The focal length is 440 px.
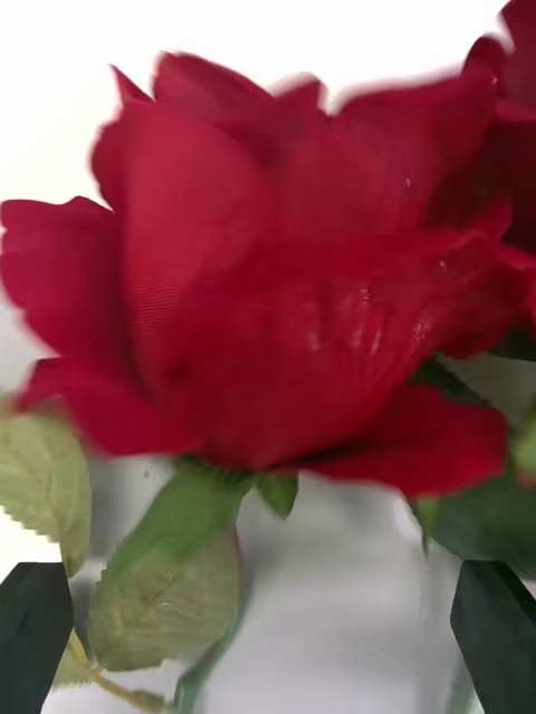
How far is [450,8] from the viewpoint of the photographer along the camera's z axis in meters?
0.108

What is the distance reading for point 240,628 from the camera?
12.4 centimetres

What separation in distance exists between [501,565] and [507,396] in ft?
0.149

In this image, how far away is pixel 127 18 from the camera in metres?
0.102

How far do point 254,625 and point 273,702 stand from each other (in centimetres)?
2.6

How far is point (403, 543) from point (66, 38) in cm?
15.7

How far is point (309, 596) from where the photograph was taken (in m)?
0.125

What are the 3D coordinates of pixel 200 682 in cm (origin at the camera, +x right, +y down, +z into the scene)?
(-1.9, 9.4, 12.5)

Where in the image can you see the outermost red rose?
[280, 302]

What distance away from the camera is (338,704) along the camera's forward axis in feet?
0.428

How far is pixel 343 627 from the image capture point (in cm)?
12.7

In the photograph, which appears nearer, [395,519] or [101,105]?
[101,105]

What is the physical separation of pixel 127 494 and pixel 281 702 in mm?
79

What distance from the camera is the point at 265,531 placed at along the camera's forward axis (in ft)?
0.397

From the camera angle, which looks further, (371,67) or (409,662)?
(409,662)

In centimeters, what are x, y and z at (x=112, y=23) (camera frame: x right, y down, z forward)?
(-3.6, -7.8, 10.1)

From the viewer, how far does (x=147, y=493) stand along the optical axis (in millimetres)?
117
